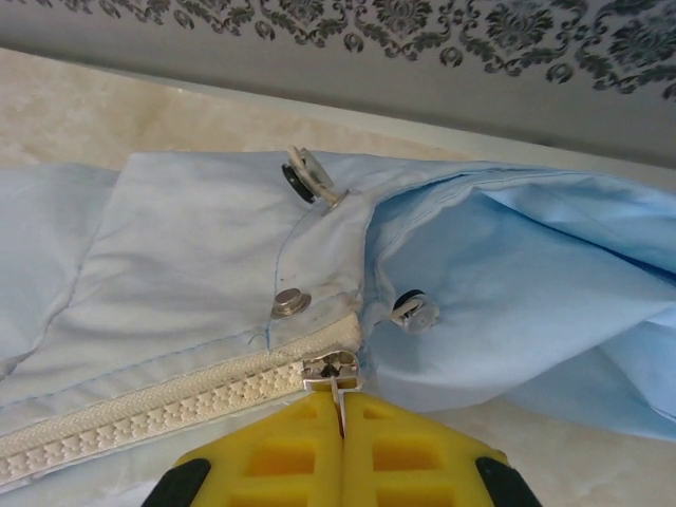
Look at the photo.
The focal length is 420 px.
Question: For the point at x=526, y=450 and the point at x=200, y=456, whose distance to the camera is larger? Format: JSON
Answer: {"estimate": "point at x=526, y=450"}

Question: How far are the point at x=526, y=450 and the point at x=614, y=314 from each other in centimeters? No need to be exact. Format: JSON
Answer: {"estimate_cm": 10}

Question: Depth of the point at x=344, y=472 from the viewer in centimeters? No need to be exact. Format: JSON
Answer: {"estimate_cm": 6}

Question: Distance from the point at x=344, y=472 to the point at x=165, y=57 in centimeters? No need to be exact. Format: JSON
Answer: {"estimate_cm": 34}

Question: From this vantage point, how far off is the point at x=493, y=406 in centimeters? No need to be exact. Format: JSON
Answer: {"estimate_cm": 23}

